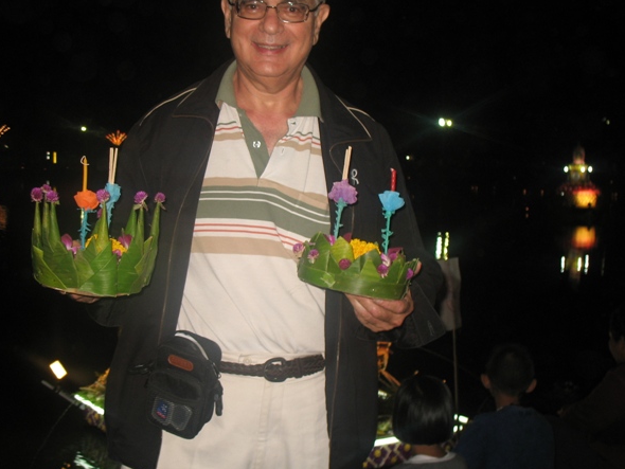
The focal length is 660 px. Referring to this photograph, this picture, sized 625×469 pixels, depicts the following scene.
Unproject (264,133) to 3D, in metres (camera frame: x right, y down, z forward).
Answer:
(-0.15, -0.32, 2.05)

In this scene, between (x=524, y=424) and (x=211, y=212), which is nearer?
(x=211, y=212)

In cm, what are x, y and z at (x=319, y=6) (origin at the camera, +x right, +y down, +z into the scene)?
(2, -73, 209)

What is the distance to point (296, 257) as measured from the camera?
1866mm

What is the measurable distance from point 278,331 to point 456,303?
3.72m

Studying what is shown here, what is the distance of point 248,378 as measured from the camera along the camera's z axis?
1.85 meters

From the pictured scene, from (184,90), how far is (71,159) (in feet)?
252

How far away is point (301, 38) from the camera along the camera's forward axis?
78.4 inches

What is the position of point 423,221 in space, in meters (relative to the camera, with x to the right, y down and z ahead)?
(4.78, -0.56, 28.60)

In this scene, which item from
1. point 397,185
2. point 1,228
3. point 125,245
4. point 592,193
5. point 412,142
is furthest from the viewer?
point 412,142

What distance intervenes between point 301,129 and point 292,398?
80cm

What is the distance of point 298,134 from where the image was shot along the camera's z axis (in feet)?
6.60

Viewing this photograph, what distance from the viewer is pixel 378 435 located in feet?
18.3

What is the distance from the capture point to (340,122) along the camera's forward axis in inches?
81.4

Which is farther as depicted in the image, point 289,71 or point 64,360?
point 64,360

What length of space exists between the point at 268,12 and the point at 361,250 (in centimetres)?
77

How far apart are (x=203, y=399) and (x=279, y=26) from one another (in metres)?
1.09

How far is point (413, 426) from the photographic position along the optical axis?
121 inches

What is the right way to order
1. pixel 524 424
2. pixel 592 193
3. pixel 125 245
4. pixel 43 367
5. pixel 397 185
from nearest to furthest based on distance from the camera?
pixel 125 245 → pixel 397 185 → pixel 524 424 → pixel 43 367 → pixel 592 193

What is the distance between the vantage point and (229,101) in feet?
6.67

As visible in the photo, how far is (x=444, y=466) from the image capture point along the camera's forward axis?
2.94m

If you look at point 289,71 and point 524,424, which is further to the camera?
point 524,424

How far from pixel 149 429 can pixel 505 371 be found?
2581 millimetres
